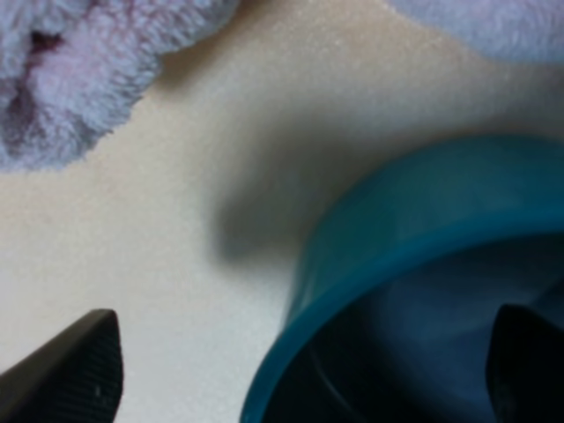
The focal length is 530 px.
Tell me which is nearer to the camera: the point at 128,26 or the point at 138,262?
the point at 128,26

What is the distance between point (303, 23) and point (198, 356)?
9.7 centimetres

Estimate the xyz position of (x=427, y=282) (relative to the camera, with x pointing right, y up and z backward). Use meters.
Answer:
(0.036, -0.018, -0.130)

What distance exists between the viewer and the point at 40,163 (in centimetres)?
9.7

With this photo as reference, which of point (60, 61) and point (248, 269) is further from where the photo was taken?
point (248, 269)

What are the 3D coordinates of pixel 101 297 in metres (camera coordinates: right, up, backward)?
(-0.051, -0.026, -0.155)

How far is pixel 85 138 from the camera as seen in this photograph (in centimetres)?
9.8

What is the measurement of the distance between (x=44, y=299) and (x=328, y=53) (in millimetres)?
108

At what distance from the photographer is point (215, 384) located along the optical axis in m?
0.160

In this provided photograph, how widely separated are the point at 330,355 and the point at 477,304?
3.8cm

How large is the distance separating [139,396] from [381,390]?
74 millimetres

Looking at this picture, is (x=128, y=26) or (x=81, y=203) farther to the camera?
(x=81, y=203)

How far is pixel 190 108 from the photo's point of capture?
12.9cm

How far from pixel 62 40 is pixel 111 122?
0.017 meters

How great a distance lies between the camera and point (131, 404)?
0.547 ft

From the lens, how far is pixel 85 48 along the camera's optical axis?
0.270 feet

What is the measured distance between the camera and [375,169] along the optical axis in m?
0.126

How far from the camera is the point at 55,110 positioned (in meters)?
0.091

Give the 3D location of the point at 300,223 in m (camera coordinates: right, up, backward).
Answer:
(0.005, -0.004, -0.135)

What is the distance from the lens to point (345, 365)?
137mm

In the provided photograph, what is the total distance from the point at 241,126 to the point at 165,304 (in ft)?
0.188
